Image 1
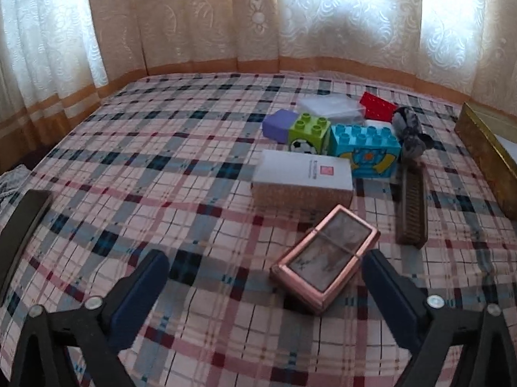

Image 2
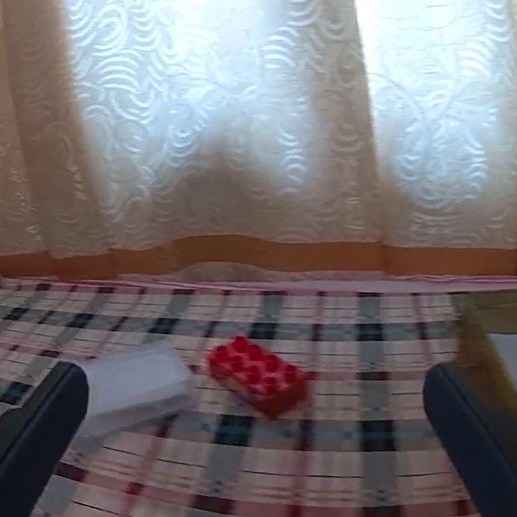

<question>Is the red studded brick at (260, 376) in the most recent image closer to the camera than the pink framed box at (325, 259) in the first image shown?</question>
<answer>No</answer>
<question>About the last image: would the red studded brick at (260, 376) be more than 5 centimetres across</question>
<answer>No</answer>
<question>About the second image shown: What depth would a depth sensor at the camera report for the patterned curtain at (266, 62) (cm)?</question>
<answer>31.7 centimetres</answer>
